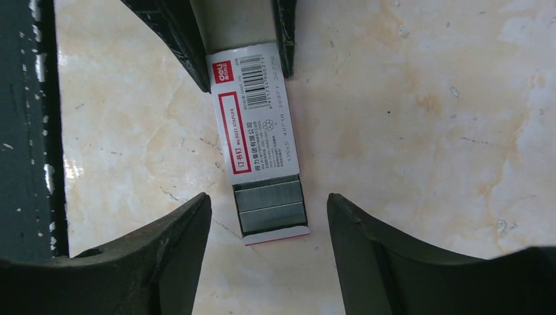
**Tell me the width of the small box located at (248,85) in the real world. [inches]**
1.6

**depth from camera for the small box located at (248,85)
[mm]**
152

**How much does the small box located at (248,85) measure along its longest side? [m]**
0.110

